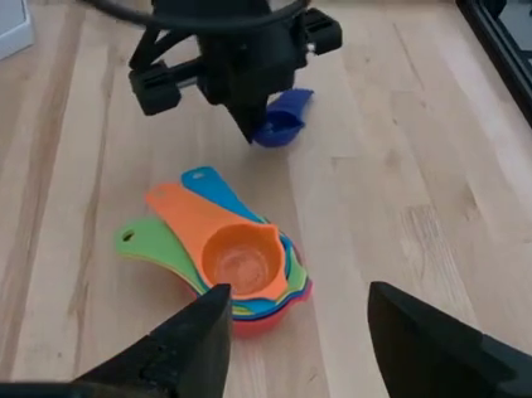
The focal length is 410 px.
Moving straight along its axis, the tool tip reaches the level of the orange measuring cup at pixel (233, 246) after 0.18m.
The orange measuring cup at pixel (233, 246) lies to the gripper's left.
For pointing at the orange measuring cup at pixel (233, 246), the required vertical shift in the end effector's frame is down.
